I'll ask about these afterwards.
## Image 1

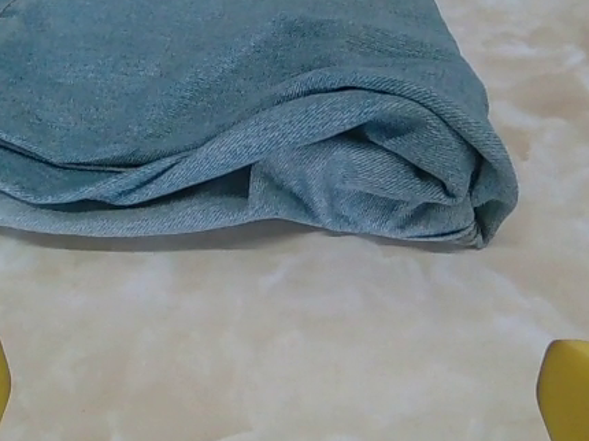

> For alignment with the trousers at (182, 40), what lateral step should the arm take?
Left 4.4 cm
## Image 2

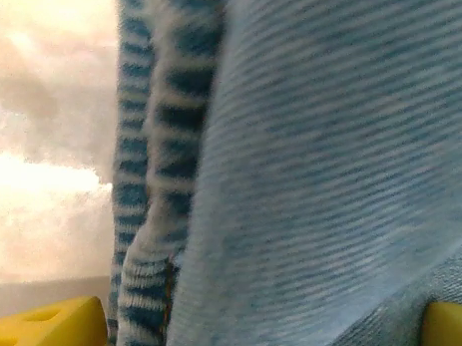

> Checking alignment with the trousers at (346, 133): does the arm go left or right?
Right
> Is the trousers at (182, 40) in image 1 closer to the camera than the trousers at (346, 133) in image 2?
Nope
